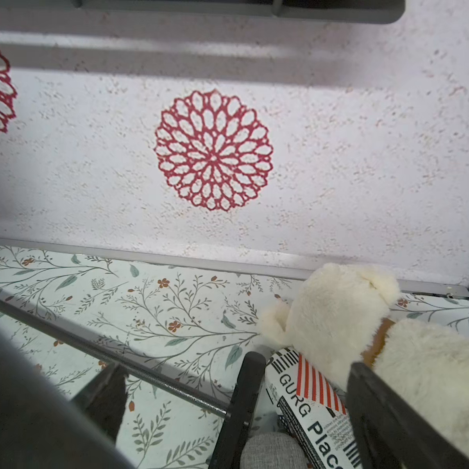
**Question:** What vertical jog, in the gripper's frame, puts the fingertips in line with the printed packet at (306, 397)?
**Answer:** Down by 17.7 cm

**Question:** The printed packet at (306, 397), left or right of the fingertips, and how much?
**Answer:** Right by 7.1 cm

